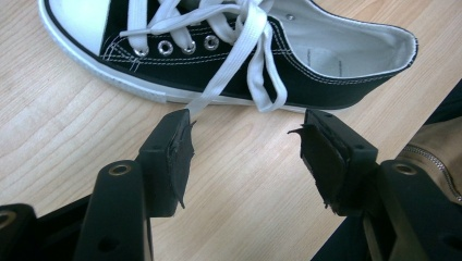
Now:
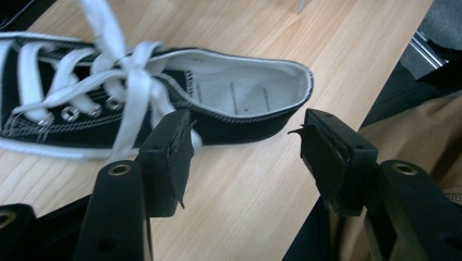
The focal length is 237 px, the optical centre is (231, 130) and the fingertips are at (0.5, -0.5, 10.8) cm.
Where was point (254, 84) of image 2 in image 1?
[331, 55]
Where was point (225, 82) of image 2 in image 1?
[303, 48]
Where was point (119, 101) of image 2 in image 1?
[216, 41]
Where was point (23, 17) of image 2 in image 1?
out of view
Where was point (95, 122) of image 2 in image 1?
[187, 60]
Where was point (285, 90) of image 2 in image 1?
[369, 62]
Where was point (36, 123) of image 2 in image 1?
[133, 52]
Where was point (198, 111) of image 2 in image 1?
[293, 62]
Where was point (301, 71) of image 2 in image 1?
[405, 37]
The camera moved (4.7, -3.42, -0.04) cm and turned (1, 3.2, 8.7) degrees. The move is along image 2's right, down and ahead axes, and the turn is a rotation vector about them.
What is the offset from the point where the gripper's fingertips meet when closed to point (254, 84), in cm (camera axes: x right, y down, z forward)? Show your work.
Match in image 1: (331, 55)
Lens distortion: small
With the camera's turn undone = (331, 55) rotated by (-1, -3.2, -8.7) degrees = (304, 48)
Parallax in x = 304 - 254 = 50 px
Pixels from centre = 304 - 231 = 73 px
Depth = (focal length * move right - pixels from centre * move ahead) / parallax = (237 * 4.7 - 73 * (-0.04)) / 50 = (1113.9 - (-2.92)) / 50 = 1116.82 / 50 = 22.3 cm
Right of the camera = (x - centre x) * depth / focal length = (254 - 231) * 22.3 / 237 = 2.2 cm
Down from the camera = (y - centre y) * depth / focal length = (84 - 130) * 22.3 / 237 = -4.3 cm
Offset = (right, down, depth) - fingertips = (2.2, -4.3, 22.3) - (0.5, -0.5, 10.8) = (1.7, -3.8, 11.5) cm
Between the fingers? no
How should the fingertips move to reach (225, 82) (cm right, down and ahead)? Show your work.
Match in image 1: (303, 48)
Lens distortion: small
With the camera's turn undone = (303, 48) rotated by (-1, -3.2, -8.7) degrees = (276, 45)
Parallax in x = 276 - 225 = 51 px
Pixels from centre = 276 - 231 = 45 px
Depth = (focal length * move right - pixels from centre * move ahead) / parallax = (237 * 4.7 - 45 * (-0.04)) / 51 = (1113.9 - (-1.8)) / 51 = 1115.7 / 51 = 21.9 cm
Right of the camera = (x - centre x) * depth / focal length = (225 - 231) * 21.9 / 237 = -0.6 cm
Down from the camera = (y - centre y) * depth / focal length = (82 - 130) * 21.9 / 237 = -4.4 cm
Offset = (right, down, depth) - fingertips = (-0.6, -4.4, 21.9) - (0.5, -0.5, 10.8) = (-1.1, -3.9, 11.1) cm
Between the fingers? no
